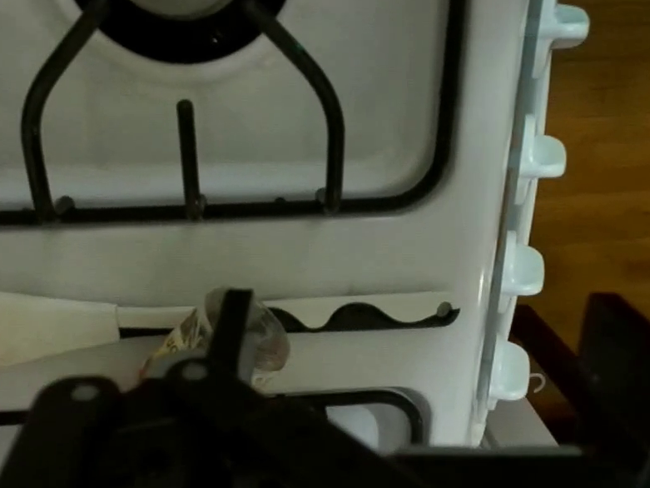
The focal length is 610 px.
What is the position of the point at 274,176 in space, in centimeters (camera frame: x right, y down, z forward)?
(-2.5, -3.2, 29.3)

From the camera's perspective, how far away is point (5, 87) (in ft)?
0.863

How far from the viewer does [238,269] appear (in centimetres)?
29.8

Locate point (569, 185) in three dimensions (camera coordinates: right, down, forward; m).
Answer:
(0.544, -0.131, 1.386)

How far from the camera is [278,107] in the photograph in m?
0.283

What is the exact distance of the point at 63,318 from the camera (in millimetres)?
290

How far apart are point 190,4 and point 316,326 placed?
0.526 feet

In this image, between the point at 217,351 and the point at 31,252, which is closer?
the point at 217,351

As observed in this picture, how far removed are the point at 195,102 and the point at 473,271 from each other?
0.160 m

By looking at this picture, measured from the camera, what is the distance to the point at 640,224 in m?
1.446

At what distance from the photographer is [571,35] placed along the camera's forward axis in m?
0.286

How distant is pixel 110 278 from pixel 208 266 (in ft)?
0.156

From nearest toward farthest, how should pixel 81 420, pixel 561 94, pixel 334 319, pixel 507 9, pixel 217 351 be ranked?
pixel 81 420
pixel 217 351
pixel 507 9
pixel 334 319
pixel 561 94

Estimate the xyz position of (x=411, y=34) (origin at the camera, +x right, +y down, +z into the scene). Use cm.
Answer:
(3.8, -9.3, 27.3)

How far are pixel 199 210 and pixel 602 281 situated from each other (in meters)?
1.425

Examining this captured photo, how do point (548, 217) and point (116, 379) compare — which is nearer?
point (116, 379)

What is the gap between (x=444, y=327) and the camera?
325mm

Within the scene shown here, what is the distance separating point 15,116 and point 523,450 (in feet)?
0.838

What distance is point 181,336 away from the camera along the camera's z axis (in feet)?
0.878

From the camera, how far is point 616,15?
1245mm

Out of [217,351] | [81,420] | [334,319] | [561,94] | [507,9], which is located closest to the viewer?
[81,420]

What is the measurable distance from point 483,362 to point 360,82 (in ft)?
0.565

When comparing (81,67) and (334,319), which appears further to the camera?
(334,319)
